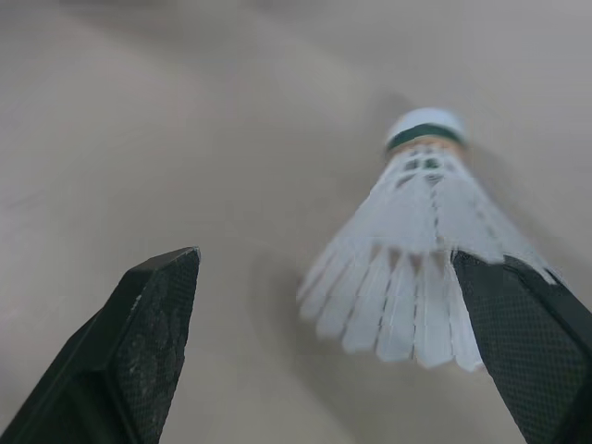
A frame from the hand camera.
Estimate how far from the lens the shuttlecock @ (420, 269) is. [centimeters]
11.9

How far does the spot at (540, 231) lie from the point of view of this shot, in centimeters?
12.5

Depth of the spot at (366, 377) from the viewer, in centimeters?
10.9

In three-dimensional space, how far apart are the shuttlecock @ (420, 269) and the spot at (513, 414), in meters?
0.052

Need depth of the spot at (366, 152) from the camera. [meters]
0.142

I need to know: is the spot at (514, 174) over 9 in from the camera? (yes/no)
No

